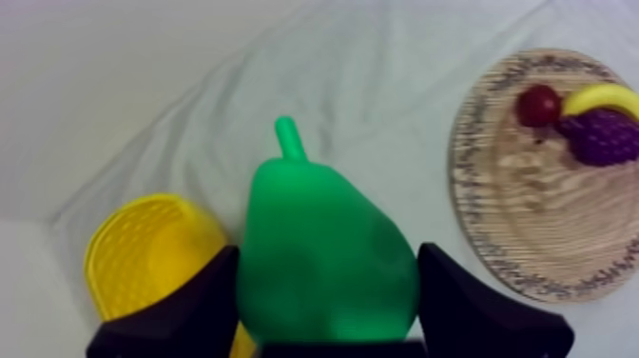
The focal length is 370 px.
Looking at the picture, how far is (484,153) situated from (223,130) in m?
0.35

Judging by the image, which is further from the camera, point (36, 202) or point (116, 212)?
point (36, 202)

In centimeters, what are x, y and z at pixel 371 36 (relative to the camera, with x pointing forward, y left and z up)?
(47.0, -7.1, 19.7)

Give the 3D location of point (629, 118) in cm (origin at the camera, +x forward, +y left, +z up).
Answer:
(33.7, -39.4, 8.0)

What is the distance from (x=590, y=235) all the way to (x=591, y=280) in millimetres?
57

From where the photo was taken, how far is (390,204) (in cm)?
43.8

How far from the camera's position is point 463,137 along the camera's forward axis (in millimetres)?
418

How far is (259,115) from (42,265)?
472mm

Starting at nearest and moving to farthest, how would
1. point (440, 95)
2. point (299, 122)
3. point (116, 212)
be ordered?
point (116, 212) < point (440, 95) < point (299, 122)

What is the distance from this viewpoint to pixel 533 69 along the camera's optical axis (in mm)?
406

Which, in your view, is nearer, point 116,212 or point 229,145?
point 116,212

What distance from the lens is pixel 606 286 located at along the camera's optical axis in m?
0.35

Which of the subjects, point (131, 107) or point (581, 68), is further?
point (131, 107)

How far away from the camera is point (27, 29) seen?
0.26 meters

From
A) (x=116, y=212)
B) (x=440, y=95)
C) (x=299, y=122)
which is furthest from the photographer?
(x=299, y=122)

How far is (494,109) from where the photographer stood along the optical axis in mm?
415

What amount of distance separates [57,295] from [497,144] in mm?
722

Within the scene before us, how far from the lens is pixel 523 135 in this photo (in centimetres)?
40.8

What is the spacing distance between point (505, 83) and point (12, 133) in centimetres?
64.0

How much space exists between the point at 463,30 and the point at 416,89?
11.3 cm

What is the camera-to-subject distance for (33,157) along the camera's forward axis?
0.41 meters

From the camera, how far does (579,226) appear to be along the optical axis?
37.6 centimetres

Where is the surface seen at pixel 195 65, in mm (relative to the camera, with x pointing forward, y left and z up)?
(480, 175, 164)
